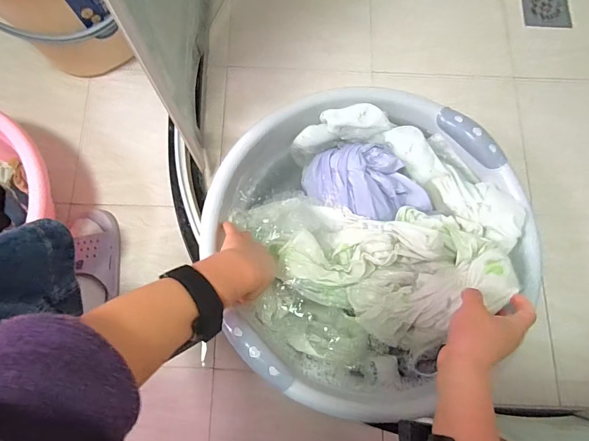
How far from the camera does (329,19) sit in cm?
81.1

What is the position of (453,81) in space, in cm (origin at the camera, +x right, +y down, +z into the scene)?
(33.3, -29.0, 79.3)

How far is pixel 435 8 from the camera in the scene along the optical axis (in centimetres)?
84.7

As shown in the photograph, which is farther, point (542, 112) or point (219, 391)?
point (542, 112)

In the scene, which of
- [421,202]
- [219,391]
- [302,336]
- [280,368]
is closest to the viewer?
[280,368]

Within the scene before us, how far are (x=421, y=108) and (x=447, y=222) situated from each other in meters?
0.171

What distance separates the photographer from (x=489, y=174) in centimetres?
53.3

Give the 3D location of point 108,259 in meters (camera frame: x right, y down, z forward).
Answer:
(-0.336, 0.070, 0.647)

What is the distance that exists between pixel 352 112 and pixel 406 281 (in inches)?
10.09

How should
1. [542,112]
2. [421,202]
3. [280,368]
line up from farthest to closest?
[542,112] > [421,202] > [280,368]

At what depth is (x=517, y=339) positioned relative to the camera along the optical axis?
34.9cm

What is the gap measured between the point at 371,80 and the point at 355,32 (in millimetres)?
119

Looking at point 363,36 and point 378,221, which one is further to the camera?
point 363,36

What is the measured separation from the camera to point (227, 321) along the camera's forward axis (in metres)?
0.433

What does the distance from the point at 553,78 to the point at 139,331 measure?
918 millimetres

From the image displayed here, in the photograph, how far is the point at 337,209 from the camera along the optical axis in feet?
1.713

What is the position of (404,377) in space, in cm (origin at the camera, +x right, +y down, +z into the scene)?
(14.4, 20.7, 47.3)

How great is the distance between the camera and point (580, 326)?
2.181 feet

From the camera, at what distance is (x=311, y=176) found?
0.542 metres

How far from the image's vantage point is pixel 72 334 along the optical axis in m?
0.213

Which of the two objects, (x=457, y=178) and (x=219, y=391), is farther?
(x=219, y=391)

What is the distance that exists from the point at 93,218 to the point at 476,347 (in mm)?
660

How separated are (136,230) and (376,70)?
0.586 meters
